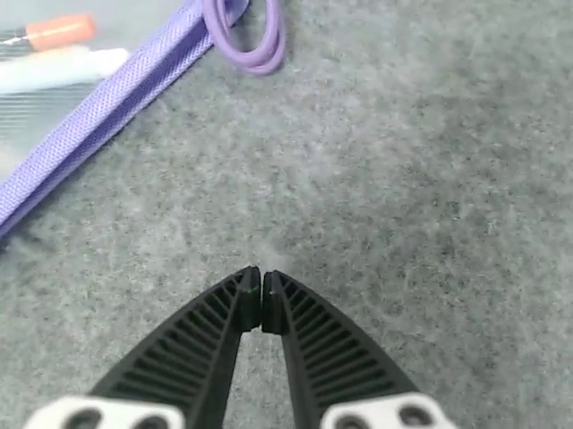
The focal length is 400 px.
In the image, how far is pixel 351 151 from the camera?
17.1 centimetres

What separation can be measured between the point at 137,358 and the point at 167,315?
7.5 cm

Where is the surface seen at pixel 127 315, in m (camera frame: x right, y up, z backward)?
(-0.067, -0.040, -0.161)

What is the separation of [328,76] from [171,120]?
0.07 m

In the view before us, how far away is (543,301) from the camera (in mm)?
156

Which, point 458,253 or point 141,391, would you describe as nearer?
point 141,391

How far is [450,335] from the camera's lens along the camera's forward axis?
15.5 cm

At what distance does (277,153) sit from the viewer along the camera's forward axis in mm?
172

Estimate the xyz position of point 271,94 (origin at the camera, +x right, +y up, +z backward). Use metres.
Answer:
(-0.010, 0.053, -0.177)

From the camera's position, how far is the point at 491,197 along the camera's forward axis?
0.541ft

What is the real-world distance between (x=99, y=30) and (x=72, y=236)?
9.5 centimetres

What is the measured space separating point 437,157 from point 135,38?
144 mm

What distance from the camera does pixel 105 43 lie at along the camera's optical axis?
0.603 ft

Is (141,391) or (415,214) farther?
(415,214)

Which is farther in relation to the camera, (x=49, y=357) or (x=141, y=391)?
(x=49, y=357)

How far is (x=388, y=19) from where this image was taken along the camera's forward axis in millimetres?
181

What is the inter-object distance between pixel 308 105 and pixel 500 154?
0.271 ft

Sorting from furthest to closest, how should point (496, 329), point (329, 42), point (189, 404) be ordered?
point (329, 42) > point (496, 329) > point (189, 404)

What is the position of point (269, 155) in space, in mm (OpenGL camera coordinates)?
(-11, 26, -172)

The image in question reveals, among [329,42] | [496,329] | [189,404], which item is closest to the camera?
[189,404]

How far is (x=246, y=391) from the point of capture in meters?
0.15

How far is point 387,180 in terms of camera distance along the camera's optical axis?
16.8cm

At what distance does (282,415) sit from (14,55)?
7.74 inches
